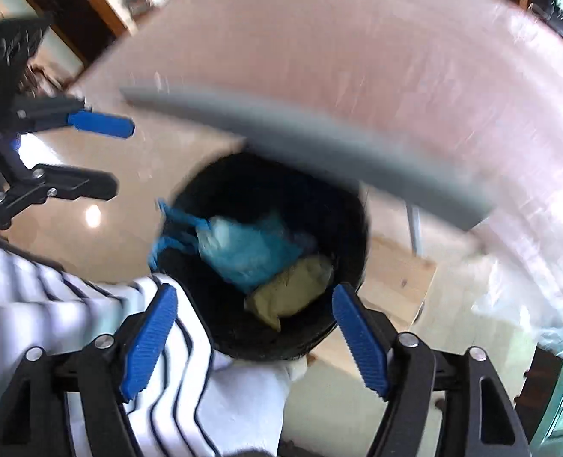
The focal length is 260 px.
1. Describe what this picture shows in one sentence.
A dark round bin or container holding crumpled blue and yellowish items sits on the floor beside a pale surface with a grey edge, with black and blue gripper parts and black-and-white striped fabric in the foreground.
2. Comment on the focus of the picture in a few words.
Soft, with some motion blur
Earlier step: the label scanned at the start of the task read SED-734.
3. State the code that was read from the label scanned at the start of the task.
The label scanned at the start read SED-734.
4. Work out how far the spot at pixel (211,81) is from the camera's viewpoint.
about 0.192 m
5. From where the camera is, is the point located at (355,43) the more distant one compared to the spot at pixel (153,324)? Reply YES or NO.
YES
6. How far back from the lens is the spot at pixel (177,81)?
about 0.204 m
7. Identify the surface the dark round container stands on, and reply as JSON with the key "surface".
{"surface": "light-coloured floor"}
